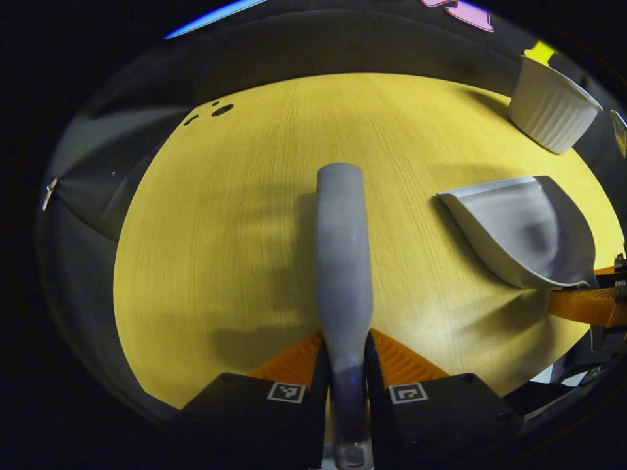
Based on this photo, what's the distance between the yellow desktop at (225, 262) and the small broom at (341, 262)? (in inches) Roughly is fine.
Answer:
It comes to 5 inches.
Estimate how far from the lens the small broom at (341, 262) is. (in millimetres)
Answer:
125 millimetres or so.
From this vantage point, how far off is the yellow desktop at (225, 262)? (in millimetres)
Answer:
Close to 198 millimetres.
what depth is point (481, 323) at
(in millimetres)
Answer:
126 millimetres.
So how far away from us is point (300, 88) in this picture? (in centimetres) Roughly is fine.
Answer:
It's 36 centimetres away.
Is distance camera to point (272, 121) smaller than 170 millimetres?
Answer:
no
